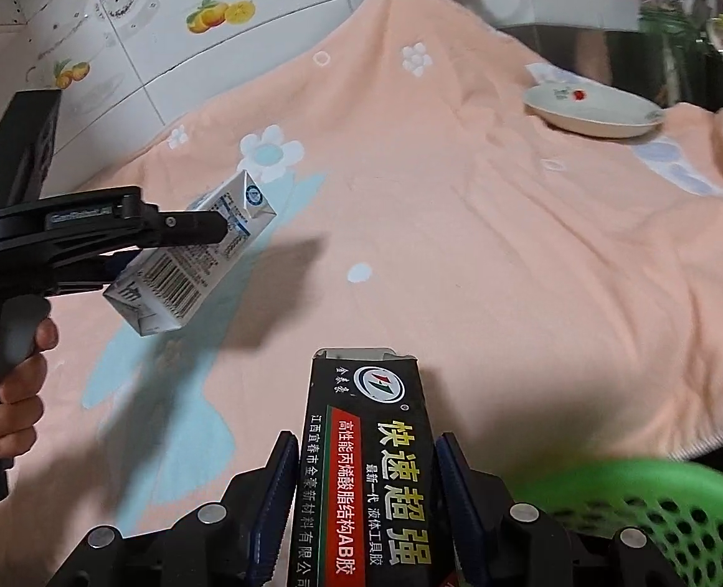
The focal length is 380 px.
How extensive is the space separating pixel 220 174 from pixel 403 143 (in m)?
0.27

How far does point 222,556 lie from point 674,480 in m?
0.21

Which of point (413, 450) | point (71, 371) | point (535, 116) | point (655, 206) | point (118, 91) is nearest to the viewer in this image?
point (413, 450)

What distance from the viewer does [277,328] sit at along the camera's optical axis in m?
0.26

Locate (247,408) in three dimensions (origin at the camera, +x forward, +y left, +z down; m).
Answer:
(0.218, 0.070, 0.069)

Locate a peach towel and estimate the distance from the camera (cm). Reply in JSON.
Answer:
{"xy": [490, 246], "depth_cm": 25.0}

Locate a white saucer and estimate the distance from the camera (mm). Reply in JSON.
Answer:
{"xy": [593, 109], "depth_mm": 392}

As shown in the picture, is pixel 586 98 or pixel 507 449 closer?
pixel 507 449

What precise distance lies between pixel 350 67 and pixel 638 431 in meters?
0.52

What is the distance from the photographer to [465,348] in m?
0.20

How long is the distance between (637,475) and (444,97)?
1.448ft

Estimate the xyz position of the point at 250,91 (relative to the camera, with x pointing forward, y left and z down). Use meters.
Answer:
(0.485, 0.159, -0.298)

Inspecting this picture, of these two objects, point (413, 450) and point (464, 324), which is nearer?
point (413, 450)

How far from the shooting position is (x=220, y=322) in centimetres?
29.4

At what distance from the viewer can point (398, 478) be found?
0.10 meters

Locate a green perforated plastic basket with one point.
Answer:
[695,520]

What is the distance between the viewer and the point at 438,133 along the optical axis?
1.374 ft

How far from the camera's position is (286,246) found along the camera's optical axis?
0.35 m

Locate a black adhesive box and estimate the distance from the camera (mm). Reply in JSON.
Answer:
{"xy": [375, 483], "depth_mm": 98}

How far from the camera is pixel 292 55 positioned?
19.11 inches

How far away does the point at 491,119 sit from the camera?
1.314ft
